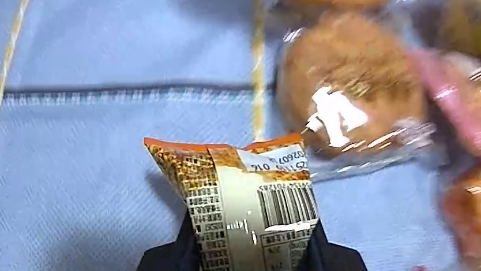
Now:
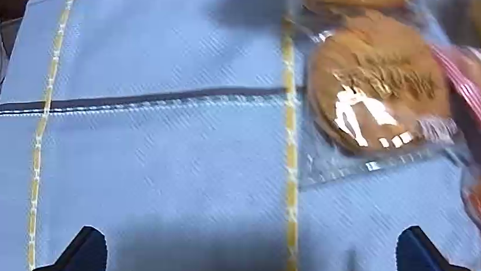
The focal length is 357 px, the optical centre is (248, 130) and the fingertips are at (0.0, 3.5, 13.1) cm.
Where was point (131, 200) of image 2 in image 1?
[86, 199]
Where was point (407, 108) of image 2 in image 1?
[383, 110]
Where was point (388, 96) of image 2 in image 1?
[364, 97]
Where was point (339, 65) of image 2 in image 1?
[314, 63]
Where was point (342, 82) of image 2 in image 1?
[317, 81]
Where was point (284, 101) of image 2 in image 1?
[252, 99]
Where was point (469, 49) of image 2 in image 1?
[446, 54]
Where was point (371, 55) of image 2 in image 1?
[347, 55]
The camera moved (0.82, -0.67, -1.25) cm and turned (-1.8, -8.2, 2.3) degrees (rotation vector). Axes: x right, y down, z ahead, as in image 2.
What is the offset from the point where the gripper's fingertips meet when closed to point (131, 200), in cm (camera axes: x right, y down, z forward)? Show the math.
Same point in image 1: (86, 199)
Lens distortion: too large to triangulate
Depth by eye ≈ 19.2 cm
Right of the camera ≈ -6.6 cm
Down from the camera ≈ 3.9 cm
Offset = (right, down, depth) − fingertips = (-6.6, 3.9, 19.2) − (0.0, 3.5, 13.1) = (-6.6, 0.4, 6.1) cm
Would closing now pinch that exact spot? no
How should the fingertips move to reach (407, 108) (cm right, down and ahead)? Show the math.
Same point in image 1: (383, 110)
Lens distortion: too large to triangulate
Depth by eye ≈ 16.7 cm
Right of the camera ≈ 8.0 cm
Down from the camera ≈ -1.1 cm
Offset = (right, down, depth) − fingertips = (8.0, -1.1, 16.7) − (0.0, 3.5, 13.1) = (8.0, -4.6, 3.6) cm
Would closing now pinch that exact spot? no
